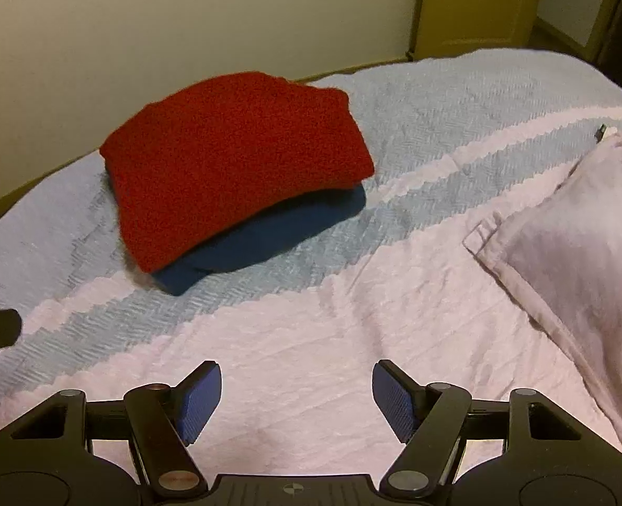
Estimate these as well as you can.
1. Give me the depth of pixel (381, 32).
57.3 inches, roughly.
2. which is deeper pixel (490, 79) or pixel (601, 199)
The farther one is pixel (490, 79).
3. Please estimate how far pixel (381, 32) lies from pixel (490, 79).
Around 39.3 inches, point to point.
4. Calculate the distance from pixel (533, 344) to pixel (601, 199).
Roughly 9.3 inches.
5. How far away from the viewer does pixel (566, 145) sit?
22.3 inches.
